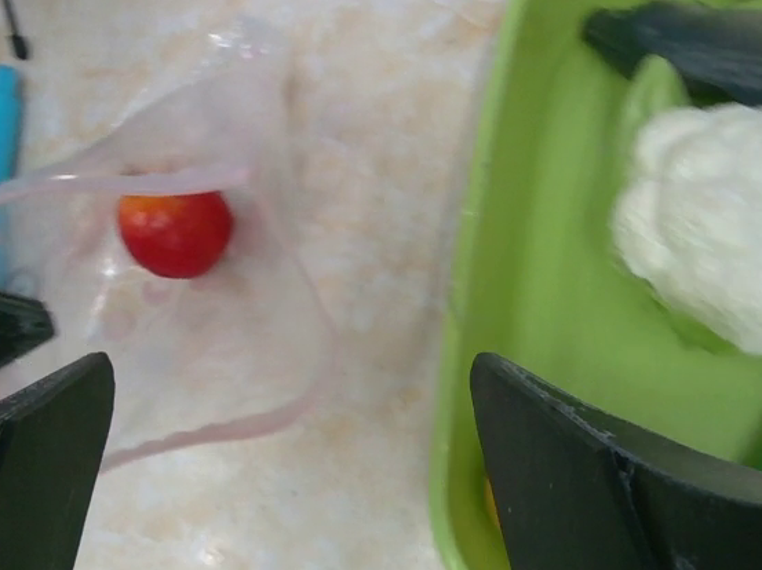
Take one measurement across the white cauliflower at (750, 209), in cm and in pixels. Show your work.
Physical size: about 10.4 cm
Endpoints: (750, 108), (750, 354)
Size in pixels = 354 - 108 = 246 px
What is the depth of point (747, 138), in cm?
24.0
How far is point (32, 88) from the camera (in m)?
0.538
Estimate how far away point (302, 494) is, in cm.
35.1
